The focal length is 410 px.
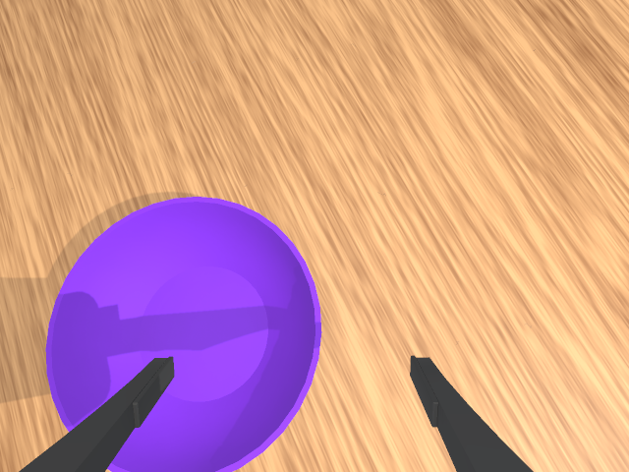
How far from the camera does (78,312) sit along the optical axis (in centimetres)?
22.4

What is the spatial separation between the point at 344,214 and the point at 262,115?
0.091 metres

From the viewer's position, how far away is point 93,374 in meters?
0.221

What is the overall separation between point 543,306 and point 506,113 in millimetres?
125

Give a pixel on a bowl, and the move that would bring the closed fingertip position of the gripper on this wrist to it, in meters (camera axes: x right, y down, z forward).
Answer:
[197,314], offset (-0.061, -0.004, 0.084)

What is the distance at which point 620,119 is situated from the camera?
26.0 cm

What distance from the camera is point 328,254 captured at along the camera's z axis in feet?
0.821

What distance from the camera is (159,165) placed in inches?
10.85

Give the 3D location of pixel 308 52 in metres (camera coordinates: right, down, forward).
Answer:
(-0.005, -0.131, 0.291)

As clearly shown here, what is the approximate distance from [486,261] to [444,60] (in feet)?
0.466

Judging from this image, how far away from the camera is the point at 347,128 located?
0.273 metres

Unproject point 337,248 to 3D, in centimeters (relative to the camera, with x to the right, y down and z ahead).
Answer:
(1.4, 0.8, 25.1)

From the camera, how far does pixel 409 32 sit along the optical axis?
0.289m

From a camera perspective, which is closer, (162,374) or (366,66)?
(162,374)

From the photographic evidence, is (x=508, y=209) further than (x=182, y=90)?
No

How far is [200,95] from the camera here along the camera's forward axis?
0.288 m

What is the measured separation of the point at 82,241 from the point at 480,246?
251 mm

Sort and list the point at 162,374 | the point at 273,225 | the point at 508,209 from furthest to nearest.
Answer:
the point at 508,209 > the point at 273,225 > the point at 162,374
